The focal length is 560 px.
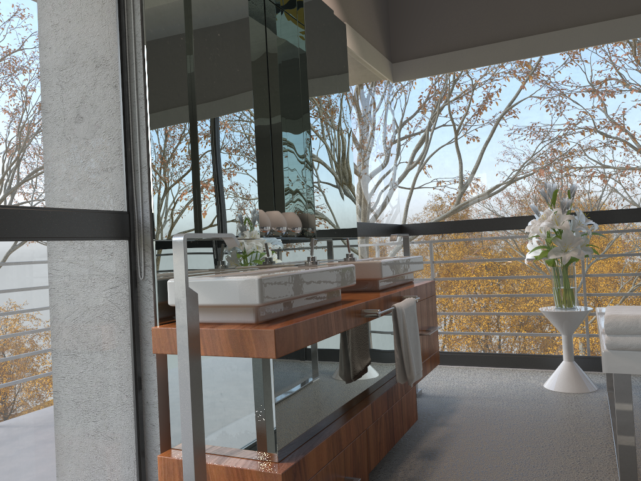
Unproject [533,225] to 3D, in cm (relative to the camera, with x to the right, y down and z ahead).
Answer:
(131, -6, 341)

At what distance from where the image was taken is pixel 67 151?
17.6 feet

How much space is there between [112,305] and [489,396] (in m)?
3.56

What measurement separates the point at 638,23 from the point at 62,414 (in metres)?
5.47

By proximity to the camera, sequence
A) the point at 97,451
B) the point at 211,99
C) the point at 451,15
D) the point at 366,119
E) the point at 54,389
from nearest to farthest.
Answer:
the point at 211,99 → the point at 451,15 → the point at 97,451 → the point at 54,389 → the point at 366,119

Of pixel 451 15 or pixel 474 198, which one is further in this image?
pixel 474 198

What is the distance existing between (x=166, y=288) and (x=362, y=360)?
0.86 metres

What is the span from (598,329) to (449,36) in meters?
2.54

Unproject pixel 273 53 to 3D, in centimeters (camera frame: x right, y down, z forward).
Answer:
(-25, -97, 297)

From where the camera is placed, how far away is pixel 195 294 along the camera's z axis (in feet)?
5.06

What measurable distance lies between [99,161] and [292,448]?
483 cm

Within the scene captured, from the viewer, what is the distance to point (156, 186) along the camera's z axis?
1833 mm

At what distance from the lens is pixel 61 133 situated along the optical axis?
5.68 m

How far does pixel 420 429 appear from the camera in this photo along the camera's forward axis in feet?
9.09

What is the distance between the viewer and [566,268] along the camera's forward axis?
335 centimetres

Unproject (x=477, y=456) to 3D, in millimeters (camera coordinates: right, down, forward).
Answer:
(675, 951, 2380)

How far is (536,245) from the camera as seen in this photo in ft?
11.4

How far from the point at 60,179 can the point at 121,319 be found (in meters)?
1.58

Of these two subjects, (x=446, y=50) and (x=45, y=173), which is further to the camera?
(x=45, y=173)

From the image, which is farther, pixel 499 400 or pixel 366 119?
pixel 366 119

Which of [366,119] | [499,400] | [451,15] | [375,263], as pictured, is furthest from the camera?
[366,119]

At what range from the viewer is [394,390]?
2451 mm

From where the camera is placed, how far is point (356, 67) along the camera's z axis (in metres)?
7.93
